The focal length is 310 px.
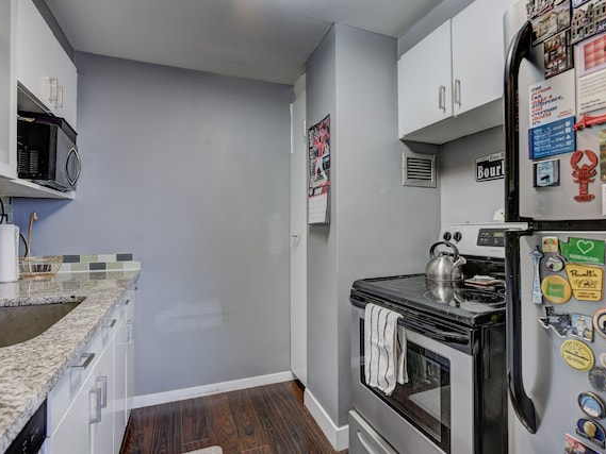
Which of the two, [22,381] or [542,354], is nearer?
[22,381]

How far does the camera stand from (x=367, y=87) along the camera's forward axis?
73.6 inches

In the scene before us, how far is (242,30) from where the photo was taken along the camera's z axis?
1.87 meters

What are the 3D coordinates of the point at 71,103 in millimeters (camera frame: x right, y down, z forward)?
(-1426, -762, 1914)

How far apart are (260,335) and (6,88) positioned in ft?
6.78

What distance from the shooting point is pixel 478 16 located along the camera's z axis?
4.53 feet

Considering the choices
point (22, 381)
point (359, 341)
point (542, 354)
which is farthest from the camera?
point (359, 341)

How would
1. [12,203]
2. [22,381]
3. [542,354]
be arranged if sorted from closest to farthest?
[22,381] < [542,354] < [12,203]

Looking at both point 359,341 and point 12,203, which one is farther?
point 12,203

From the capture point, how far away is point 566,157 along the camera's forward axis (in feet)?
2.45

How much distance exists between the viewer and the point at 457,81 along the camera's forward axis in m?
1.49

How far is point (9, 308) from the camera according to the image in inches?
49.2

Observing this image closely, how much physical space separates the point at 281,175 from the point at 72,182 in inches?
55.0

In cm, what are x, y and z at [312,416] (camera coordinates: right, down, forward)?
(6, 124, 206)

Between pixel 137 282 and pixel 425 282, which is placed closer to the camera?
pixel 425 282

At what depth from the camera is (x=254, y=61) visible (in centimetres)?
219

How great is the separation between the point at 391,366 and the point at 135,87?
2.37 meters

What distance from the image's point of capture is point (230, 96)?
242 centimetres

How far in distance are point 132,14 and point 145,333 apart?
2.00 m

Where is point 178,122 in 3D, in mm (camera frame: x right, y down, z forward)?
(-915, -765, 2289)

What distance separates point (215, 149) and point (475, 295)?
1950mm

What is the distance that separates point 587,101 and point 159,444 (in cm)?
237

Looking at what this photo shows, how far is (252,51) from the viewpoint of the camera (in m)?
2.08
